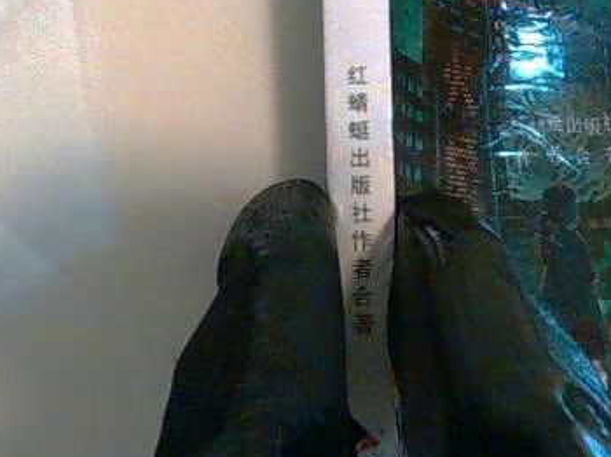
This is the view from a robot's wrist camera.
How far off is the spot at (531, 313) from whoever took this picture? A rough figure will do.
7 centimeters
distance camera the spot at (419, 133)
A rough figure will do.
11 centimeters
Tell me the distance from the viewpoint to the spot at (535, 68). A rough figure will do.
12 centimeters
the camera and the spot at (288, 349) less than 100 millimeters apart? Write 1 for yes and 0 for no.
1
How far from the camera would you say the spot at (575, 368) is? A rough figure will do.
7 centimeters
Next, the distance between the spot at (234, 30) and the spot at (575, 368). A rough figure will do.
8 centimeters
